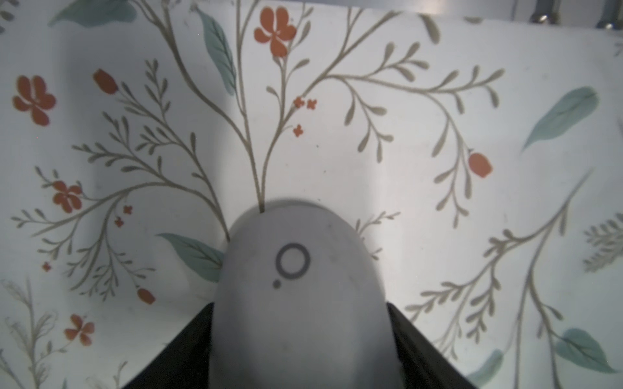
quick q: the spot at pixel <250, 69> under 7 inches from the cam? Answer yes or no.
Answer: yes
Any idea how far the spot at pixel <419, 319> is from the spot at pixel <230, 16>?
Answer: 5.5 inches
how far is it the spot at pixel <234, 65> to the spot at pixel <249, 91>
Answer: 0.4 inches
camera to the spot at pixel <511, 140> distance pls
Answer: 3.4 inches
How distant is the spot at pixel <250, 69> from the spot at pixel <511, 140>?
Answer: 4.2 inches
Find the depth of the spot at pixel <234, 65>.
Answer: 3.3 inches
